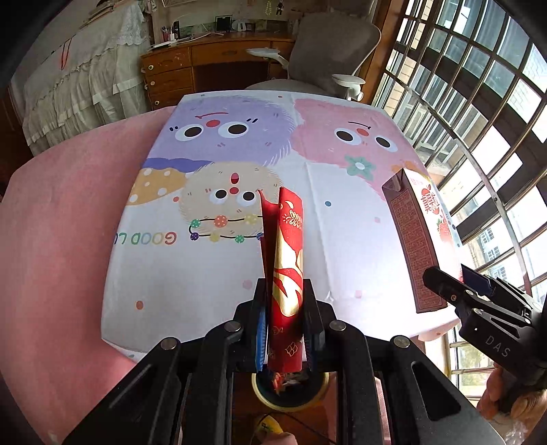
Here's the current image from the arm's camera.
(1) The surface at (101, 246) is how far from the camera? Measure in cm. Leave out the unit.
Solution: 39.4
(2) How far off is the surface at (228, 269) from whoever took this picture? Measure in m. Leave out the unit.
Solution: 0.269
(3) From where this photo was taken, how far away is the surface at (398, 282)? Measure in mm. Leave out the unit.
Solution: 283
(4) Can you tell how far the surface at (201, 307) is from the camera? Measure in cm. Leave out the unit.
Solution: 24.1
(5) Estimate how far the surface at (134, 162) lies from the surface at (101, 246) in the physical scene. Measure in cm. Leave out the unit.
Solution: 29.9
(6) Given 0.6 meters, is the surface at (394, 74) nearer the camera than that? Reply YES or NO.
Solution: NO
